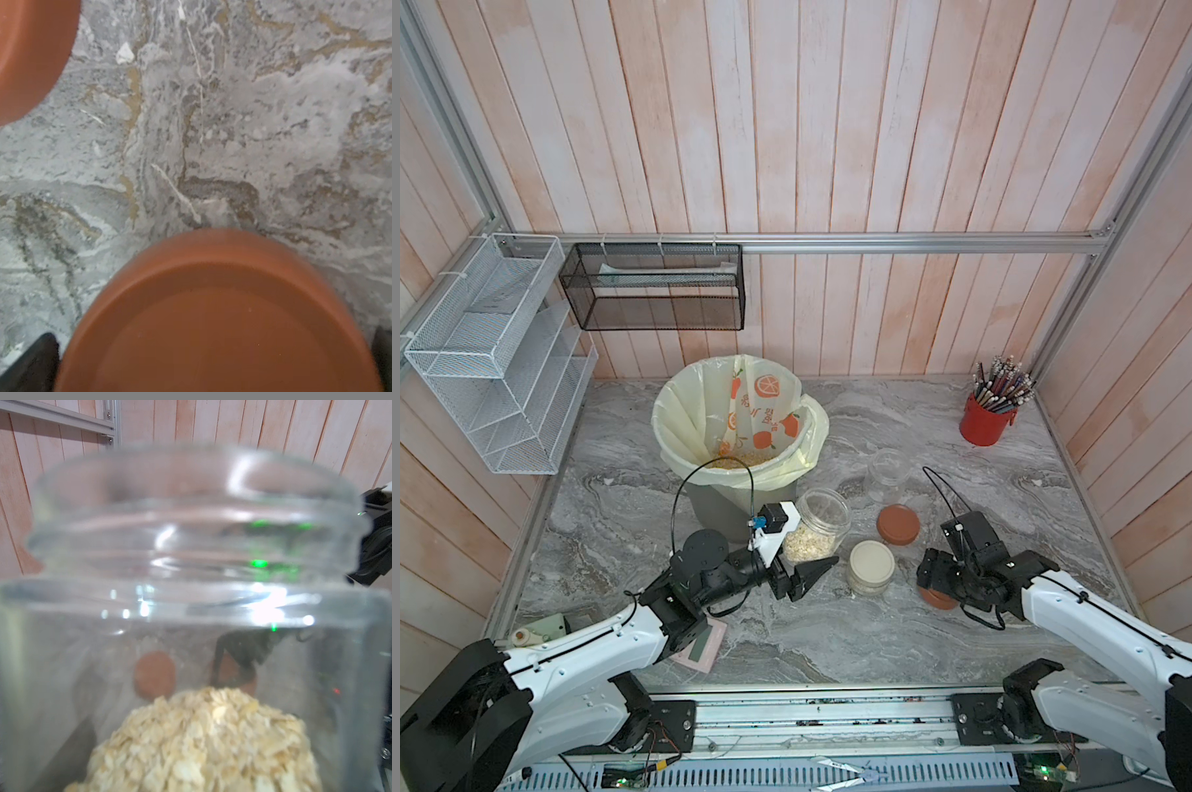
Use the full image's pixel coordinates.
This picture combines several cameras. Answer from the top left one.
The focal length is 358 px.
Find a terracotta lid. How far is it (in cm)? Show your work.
Location: (217, 378)
Endpoints: (66, 351), (371, 351)
Apparent size = 371 - 66 = 305 px
True size ≈ 6.8 cm
Depth = focal length · true size / apparent size = 358 · 6.8 / 305 = 8.0 cm
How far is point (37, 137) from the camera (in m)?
0.125
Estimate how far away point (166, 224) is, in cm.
11.8
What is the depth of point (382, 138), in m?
0.101
